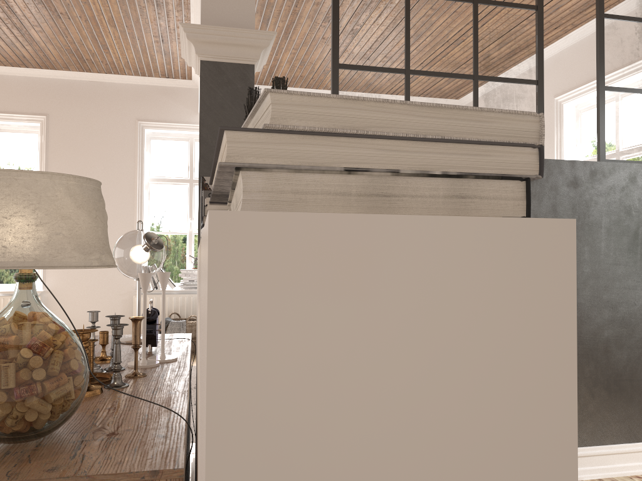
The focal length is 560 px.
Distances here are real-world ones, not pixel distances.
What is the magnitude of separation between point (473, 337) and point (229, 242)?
15 centimetres

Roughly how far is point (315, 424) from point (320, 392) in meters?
0.02

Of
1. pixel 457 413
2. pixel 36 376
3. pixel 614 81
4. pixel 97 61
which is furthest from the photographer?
pixel 97 61

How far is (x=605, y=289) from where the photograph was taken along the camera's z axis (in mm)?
2723

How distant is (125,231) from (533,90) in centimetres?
485

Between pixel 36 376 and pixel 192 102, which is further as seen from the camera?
pixel 192 102

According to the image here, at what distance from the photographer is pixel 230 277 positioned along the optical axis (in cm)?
30

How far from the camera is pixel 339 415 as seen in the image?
12.3 inches

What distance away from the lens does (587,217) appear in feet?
8.90

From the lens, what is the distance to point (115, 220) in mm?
6277

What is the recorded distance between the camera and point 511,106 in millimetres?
2754

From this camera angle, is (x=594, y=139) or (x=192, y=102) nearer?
(x=594, y=139)

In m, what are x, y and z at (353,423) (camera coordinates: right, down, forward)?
(0.02, 0.10, 0.32)

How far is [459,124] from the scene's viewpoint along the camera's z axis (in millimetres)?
359

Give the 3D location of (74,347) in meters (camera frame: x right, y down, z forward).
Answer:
(-0.41, 0.18, 0.93)

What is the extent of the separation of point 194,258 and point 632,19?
16.2 ft

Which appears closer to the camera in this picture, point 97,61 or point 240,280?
point 240,280

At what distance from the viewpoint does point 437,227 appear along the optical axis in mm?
330

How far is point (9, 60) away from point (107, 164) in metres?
1.41

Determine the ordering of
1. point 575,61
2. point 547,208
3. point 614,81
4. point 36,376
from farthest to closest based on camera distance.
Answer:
point 575,61
point 614,81
point 547,208
point 36,376

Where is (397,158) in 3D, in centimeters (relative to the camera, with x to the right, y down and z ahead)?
(5, -5, 35)

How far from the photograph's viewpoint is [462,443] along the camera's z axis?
330 millimetres

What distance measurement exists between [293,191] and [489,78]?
265 cm
